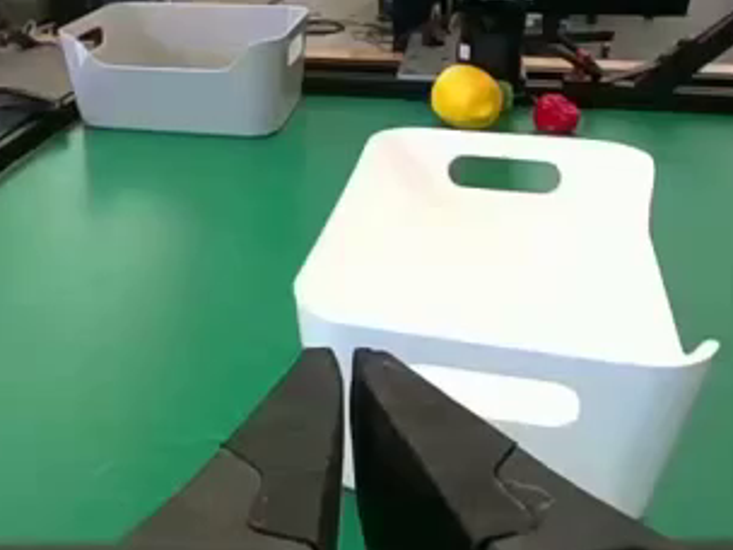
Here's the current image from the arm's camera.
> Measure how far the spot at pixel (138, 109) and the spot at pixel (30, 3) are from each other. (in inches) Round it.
176
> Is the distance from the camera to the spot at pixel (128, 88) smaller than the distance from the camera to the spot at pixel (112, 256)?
No
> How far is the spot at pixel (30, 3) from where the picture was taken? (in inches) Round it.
174
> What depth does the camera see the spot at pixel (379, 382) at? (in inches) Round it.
4
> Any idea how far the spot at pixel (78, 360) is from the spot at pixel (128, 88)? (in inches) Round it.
13
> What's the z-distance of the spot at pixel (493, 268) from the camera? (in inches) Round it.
16
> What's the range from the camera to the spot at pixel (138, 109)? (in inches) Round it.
25
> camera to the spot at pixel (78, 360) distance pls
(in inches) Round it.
14
